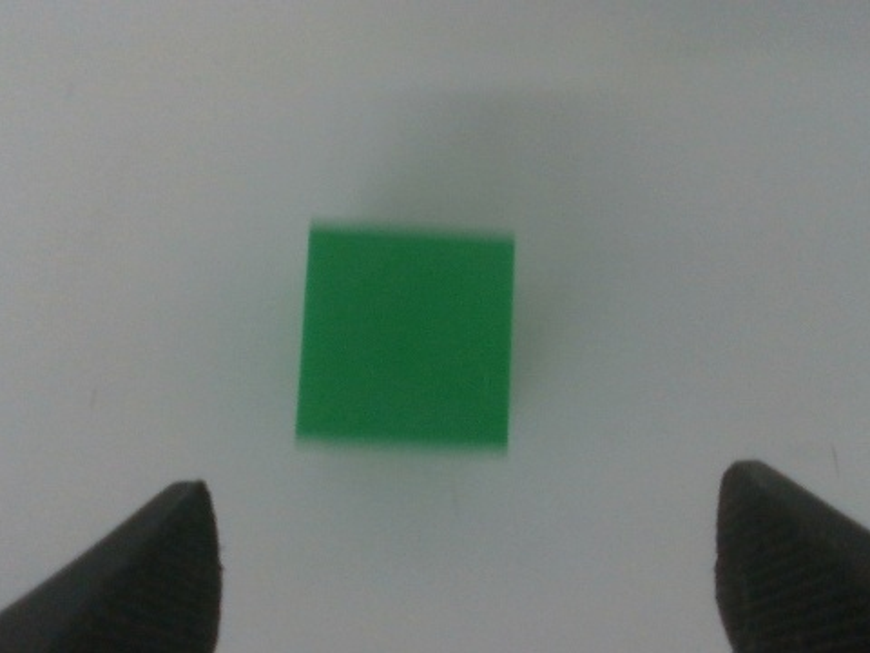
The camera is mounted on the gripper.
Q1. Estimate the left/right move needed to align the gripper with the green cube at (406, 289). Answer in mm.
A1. Something like 14 mm to the left.

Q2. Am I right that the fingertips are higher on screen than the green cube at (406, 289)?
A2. No.

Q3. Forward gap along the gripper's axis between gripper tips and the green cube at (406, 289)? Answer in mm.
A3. Estimated 84 mm.

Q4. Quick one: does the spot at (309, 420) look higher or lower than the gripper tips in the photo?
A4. In the photo, the spot at (309, 420) appears higher than the gripper tips.

